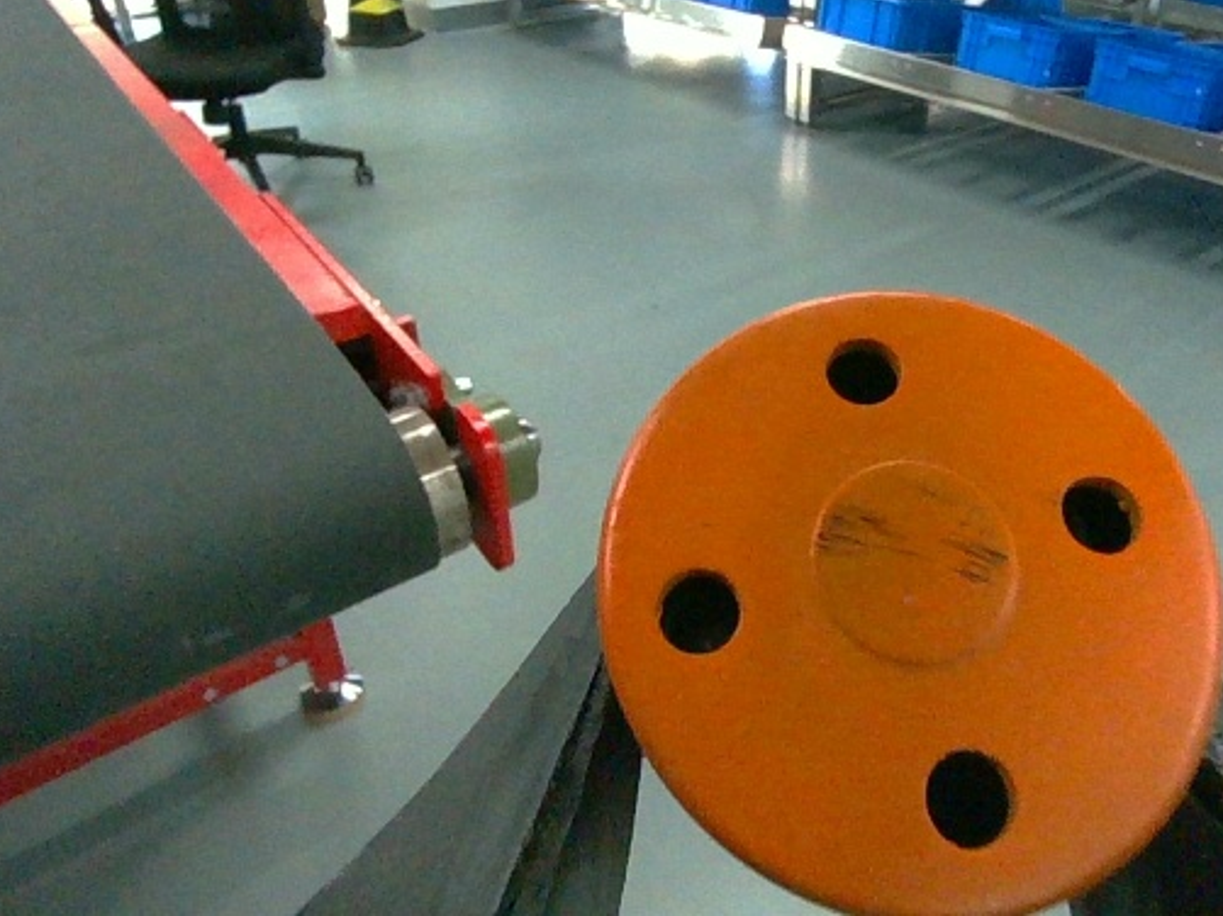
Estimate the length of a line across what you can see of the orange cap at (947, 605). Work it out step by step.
Real span ≈ 4.3 cm
Edge pixels: (600, 605), (1221, 605)
Span in pixels = 1221 - 600 = 621 px
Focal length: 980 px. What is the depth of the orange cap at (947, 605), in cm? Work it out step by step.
Depth = focal length × real span / span in pixels = 980 × 4.3 / 621 = 6.8 cm
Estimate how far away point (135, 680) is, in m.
0.417
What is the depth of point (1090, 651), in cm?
6.6
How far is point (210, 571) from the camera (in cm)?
43.0
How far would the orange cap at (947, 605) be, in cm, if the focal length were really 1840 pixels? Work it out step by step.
Depth = focal length × real span / span in pixels = 1840 × 4.3 / 621 = 12.7 cm
